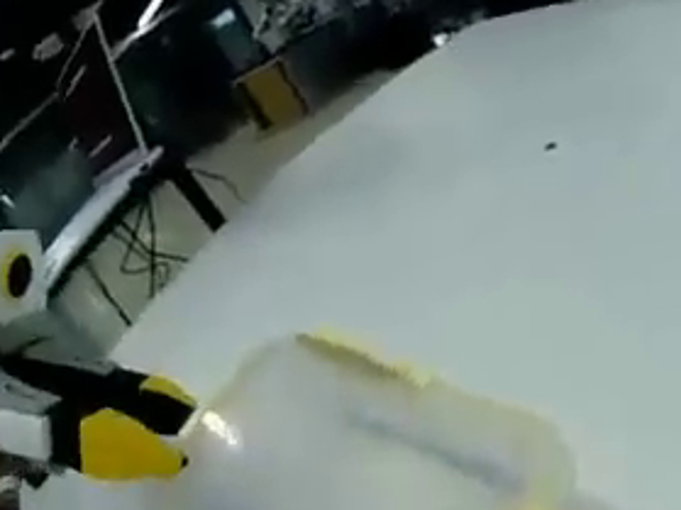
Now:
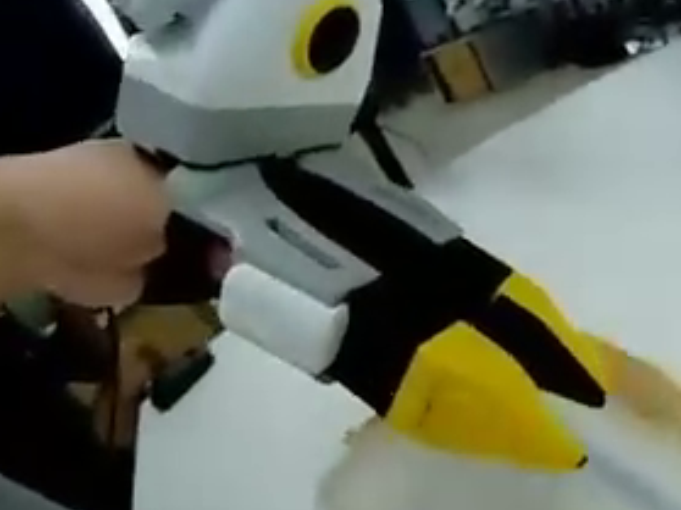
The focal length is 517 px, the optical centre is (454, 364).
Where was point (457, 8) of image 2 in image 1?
[263, 31]
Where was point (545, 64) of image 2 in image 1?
[354, 71]
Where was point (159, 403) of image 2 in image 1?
[33, 482]
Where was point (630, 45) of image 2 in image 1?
[438, 37]
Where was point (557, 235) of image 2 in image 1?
[346, 241]
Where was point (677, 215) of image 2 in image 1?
[450, 200]
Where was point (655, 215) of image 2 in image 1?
[431, 204]
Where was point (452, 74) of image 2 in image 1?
[264, 98]
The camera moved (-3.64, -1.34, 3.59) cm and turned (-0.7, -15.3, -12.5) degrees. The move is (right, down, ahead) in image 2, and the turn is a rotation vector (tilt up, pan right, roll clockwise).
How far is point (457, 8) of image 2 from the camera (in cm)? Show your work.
In image 1: (263, 31)
Lens distortion: too large to triangulate
Depth by eye ≈ 445.2 cm
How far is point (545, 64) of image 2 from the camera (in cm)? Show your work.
In image 1: (354, 71)
Lens distortion: too large to triangulate
Depth by eye ≈ 451.4 cm
